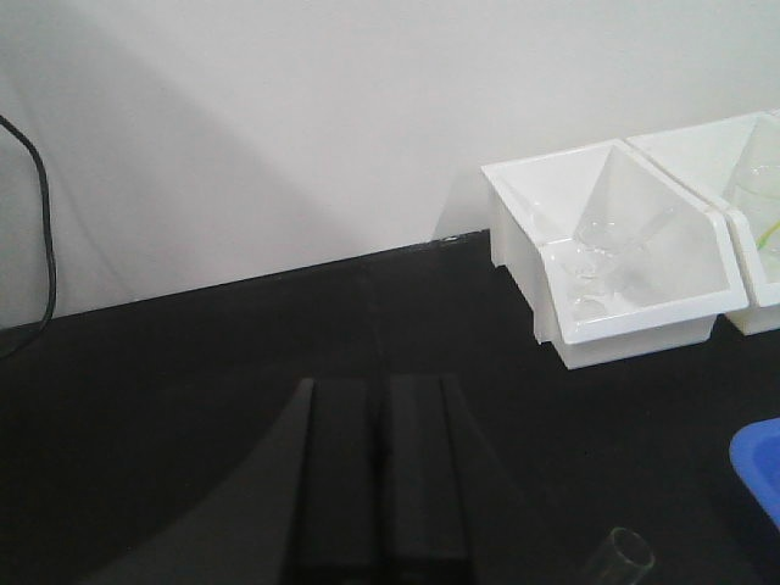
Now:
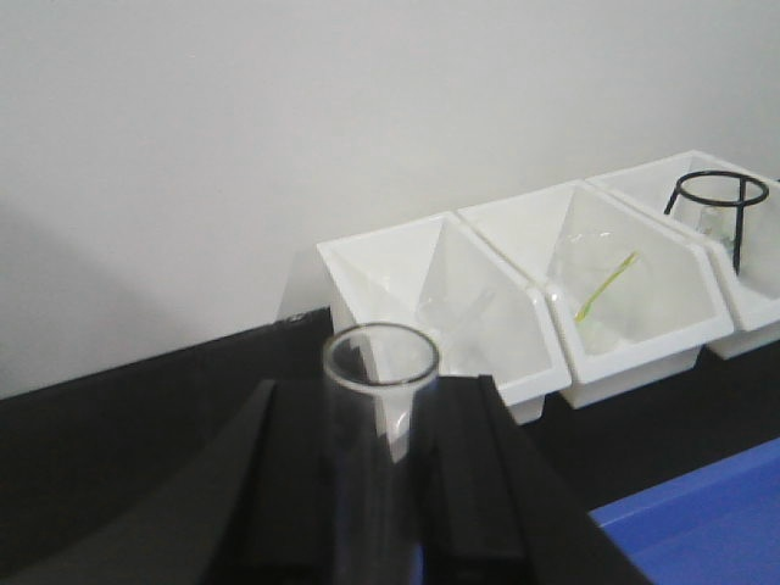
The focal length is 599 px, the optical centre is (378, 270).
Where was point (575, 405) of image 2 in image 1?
[747, 331]
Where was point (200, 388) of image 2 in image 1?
[366, 292]
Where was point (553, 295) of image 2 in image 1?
[735, 219]
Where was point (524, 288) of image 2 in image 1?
[704, 211]
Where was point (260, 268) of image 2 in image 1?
[422, 188]
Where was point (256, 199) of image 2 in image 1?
[425, 120]
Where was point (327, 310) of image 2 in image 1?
[483, 232]
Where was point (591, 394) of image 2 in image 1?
[766, 321]
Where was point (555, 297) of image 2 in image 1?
[736, 221]
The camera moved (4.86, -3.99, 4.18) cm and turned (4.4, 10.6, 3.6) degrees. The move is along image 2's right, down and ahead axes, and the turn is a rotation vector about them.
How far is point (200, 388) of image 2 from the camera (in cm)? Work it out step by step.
Same point in image 1: (366, 292)
Lens distortion: small
Corrected for the turn = (366, 292) rotated by (-4.4, -10.6, -3.6) degrees = (256, 344)
Disparity in x = 256 - 200 = 56 px
Pixels from centre = 256 - 378 = -122 px
Depth = (focal length * move right - pixels from centre * move ahead) / disparity = (599 * 4.86 - (-122) * 4.18) / 56 = (2911.14 - (-509.96)) / 56 = 3421.1 / 56 = 61.1 cm
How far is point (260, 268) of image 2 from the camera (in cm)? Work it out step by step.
Same point in image 1: (422, 188)
Lens distortion: small
Corrected for the turn = (422, 188) rotated by (-4.4, -10.6, -3.6) degrees = (307, 235)
Disparity in x = 307 - 260 = 47 px
Pixels from centre = 307 - 378 = -71 px
Depth = (focal length * move right - pixels from centre * move ahead) / disparity = (599 * 4.86 - (-71) * 4.18) / 47 = (2911.14 - (-296.78)) / 47 = 3207.92 / 47 = 68.3 cm
